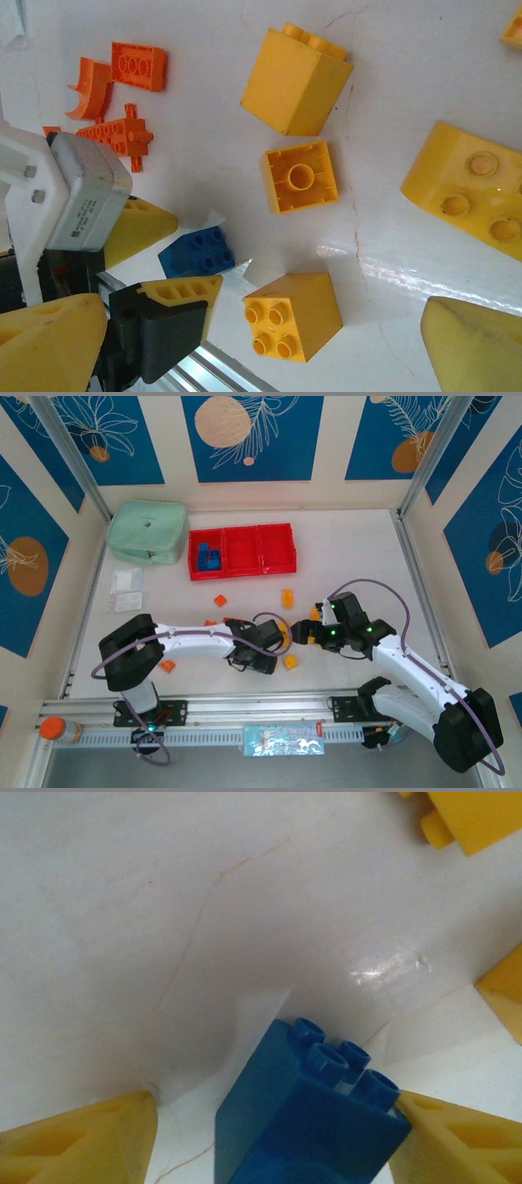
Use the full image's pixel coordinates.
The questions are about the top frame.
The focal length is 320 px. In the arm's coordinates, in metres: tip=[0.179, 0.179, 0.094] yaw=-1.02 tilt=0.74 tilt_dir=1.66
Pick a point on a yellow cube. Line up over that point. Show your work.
Yellow cube: pixel (294, 314)
Spot straight below the gripper: (372, 243)
Gap right in the image ≈ -0.021 m
Gap up in the image ≈ -0.029 m
Image right, in the arm's axes = (cos(yaw), sin(yaw)) = (cos(-1.02), sin(-1.02)) = (0.523, -0.852)
Image up, in the arm's axes = (-sin(yaw), cos(yaw)) = (0.852, 0.523)
Move = gap right · image right + gap up · image up = -0.021 · (0.523, -0.852) + (-0.029) · (0.852, 0.523) = (-0.036, 0.003) m
Target = tip + move = (0.179, 0.179) + (-0.036, 0.003) = (0.143, 0.182) m
Length of the move = √((-0.036)² + 0.003²) = 0.036 m
Lined up before moving (within 0.02 m)? 0.036 ≥ 0.02, so no
